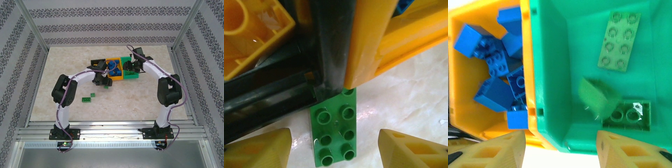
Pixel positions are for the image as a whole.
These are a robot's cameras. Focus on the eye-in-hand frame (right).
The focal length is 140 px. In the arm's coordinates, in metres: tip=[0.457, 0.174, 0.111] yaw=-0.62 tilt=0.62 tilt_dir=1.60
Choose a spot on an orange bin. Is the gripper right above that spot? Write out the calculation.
Orange bin: pixel (458, 87)
Spot straight below the gripper: (588, 114)
Gap right in the picture ~ -0.145 m
Gap up in the picture ~ 0.035 m
Picture right, in the arm's axes = (cos(yaw), sin(yaw)) = (cos(-0.62), sin(-0.62)) = (0.814, -0.581)
Picture up, in the arm's axes = (-sin(yaw), cos(yaw)) = (0.581, 0.814)
Move = gap right * picture right + gap up * picture up = -0.145 * (0.814, -0.581) + 0.035 * (0.581, 0.814) = (-0.098, 0.113) m
Goal = tip + move = (0.457, 0.174) + (-0.098, 0.113) = (0.359, 0.287) m
Length of the move = sqrt((-0.098)**2 + 0.113**2) = 0.150 m
Lined up (within 0.02 m)? 0.150 >= 0.02, so no
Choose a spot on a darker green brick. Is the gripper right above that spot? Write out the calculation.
Darker green brick: pixel (630, 117)
Spot straight below the gripper: (588, 114)
Gap right in the picture ~ 0.047 m
Gap up in the picture ~ 0.003 m
Picture right, in the arm's axes = (cos(yaw), sin(yaw)) = (cos(-0.62), sin(-0.62)) = (0.814, -0.581)
Picture up, in the arm's axes = (-sin(yaw), cos(yaw)) = (0.581, 0.814)
Move = gap right * picture right + gap up * picture up = 0.047 * (0.814, -0.581) + 0.003 * (0.581, 0.814) = (0.040, -0.025) m
Goal = tip + move = (0.457, 0.174) + (0.040, -0.025) = (0.497, 0.149) m
Length of the move = sqrt(0.040**2 + (-0.025)**2) = 0.047 m
Lined up (within 0.02 m)? 0.047 >= 0.02, so no
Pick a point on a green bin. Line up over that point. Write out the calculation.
Green bin: pixel (549, 69)
Spot straight below the gripper: (588, 114)
Gap right in the picture ~ -0.022 m
Gap up in the picture ~ 0.050 m
Picture right, in the arm's axes = (cos(yaw), sin(yaw)) = (cos(-0.62), sin(-0.62)) = (0.814, -0.581)
Picture up, in the arm's axes = (-sin(yaw), cos(yaw)) = (0.581, 0.814)
Move = gap right * picture right + gap up * picture up = -0.022 * (0.814, -0.581) + 0.050 * (0.581, 0.814) = (0.011, 0.053) m
Goal = tip + move = (0.457, 0.174) + (0.011, 0.053) = (0.468, 0.227) m
Length of the move = sqrt(0.011**2 + 0.053**2) = 0.054 m
Lined up to begin with (within 0.02 m)? 0.054 >= 0.02, so no
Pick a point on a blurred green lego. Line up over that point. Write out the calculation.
Blurred green lego: pixel (598, 98)
Spot straight below the gripper: (588, 114)
Gap right in the picture ~ 0.017 m
Gap up in the picture ~ 0.023 m
Picture right, in the arm's axes = (cos(yaw), sin(yaw)) = (cos(-0.62), sin(-0.62)) = (0.814, -0.581)
Picture up, in the arm's axes = (-sin(yaw), cos(yaw)) = (0.581, 0.814)
Move = gap right * picture right + gap up * picture up = 0.017 * (0.814, -0.581) + 0.023 * (0.581, 0.814) = (0.027, 0.009) m
Goal = tip + move = (0.457, 0.174) + (0.027, 0.009) = (0.484, 0.183) m
Length of the move = sqrt(0.027**2 + 0.009**2) = 0.028 m
Lined up to begin with (within 0.02 m)? 0.028 >= 0.02, so no
